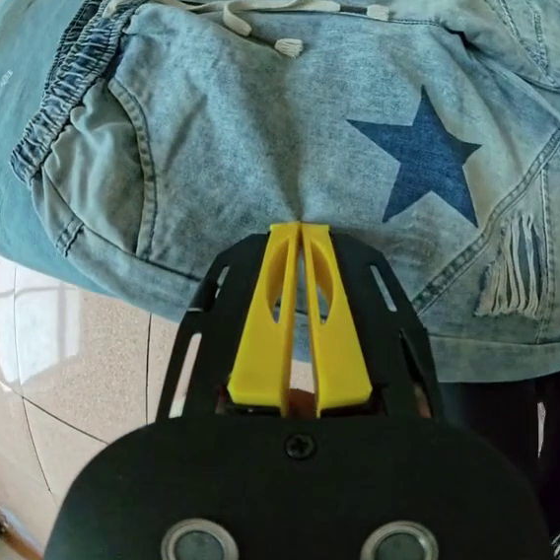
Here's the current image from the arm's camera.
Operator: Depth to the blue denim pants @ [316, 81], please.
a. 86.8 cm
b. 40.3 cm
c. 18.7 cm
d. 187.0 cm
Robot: c
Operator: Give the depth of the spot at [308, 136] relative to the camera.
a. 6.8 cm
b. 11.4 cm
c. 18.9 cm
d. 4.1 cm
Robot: c
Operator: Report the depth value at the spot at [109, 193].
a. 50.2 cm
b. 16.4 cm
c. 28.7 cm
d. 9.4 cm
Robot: b
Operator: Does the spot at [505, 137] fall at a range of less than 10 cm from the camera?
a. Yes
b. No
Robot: b
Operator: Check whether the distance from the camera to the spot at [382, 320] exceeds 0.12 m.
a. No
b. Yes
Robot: a
